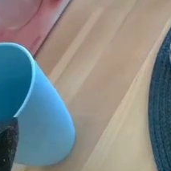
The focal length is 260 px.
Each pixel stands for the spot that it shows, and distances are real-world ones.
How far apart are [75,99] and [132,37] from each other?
92 mm

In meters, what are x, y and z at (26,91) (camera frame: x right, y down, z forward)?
(-0.049, 0.005, 0.218)

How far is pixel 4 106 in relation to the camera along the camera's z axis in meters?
0.220

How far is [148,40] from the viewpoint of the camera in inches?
10.75

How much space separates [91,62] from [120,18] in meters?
0.065

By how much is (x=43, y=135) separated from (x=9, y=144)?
0.091 m

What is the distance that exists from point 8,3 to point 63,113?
145 millimetres

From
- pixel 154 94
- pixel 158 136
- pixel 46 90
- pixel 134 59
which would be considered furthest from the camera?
pixel 134 59

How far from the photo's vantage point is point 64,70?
0.293 meters

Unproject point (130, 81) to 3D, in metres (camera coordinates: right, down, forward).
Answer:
(0.044, -0.004, 0.256)

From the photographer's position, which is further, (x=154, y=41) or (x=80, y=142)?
(x=154, y=41)

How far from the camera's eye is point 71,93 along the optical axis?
0.273m

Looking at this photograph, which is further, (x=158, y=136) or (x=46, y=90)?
(x=158, y=136)

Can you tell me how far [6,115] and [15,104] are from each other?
0.012 meters

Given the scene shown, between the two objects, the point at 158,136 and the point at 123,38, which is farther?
the point at 123,38

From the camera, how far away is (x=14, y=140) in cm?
10.3

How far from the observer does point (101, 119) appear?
9.69 inches

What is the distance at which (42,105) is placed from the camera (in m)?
0.175

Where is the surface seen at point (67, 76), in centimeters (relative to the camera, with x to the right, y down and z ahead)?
(-2.0, -1.0, 28.7)

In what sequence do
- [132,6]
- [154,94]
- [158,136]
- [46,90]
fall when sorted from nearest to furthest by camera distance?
[46,90]
[158,136]
[154,94]
[132,6]

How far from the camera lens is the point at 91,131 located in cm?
24.4

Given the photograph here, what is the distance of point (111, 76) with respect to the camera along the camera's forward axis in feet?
0.874

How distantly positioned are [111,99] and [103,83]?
0.021 metres
